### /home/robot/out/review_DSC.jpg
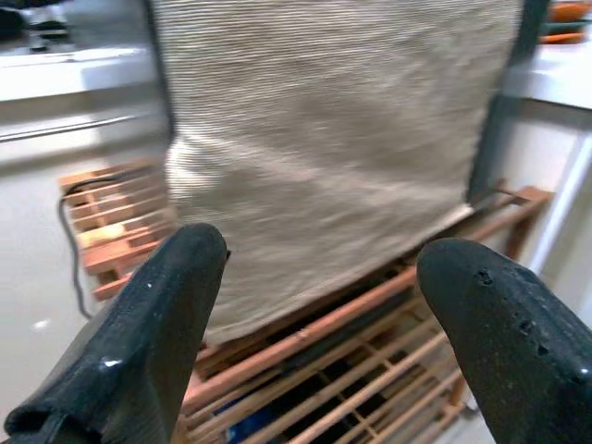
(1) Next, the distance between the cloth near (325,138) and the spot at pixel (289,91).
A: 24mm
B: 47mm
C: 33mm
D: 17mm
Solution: B
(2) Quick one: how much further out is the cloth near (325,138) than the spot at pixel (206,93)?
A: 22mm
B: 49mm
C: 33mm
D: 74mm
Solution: B
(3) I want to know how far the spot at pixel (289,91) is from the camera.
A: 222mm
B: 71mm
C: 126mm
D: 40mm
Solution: A
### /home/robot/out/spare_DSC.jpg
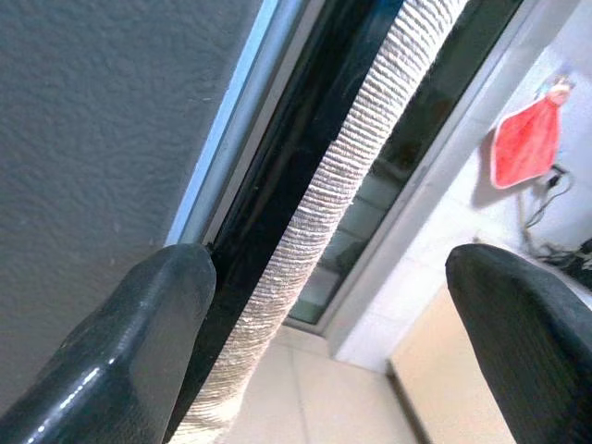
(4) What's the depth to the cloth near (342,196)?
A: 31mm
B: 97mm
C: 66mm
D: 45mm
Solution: B
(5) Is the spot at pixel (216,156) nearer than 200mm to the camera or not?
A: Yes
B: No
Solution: A
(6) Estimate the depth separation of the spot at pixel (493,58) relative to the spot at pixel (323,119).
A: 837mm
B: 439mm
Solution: A
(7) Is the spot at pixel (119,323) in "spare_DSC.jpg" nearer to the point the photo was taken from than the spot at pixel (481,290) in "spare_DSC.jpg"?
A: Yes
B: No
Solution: A
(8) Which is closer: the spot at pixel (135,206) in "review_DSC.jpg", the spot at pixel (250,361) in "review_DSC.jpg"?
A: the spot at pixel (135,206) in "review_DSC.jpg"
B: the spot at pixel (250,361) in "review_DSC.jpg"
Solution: B
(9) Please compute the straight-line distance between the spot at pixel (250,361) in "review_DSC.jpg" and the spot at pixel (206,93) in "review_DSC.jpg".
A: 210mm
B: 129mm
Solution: A
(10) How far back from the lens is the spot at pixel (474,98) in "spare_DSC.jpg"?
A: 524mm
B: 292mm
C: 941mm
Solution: C
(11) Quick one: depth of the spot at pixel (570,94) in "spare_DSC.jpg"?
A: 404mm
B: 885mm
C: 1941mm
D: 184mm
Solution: B
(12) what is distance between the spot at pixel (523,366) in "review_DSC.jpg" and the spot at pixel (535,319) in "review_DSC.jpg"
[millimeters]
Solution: 8mm
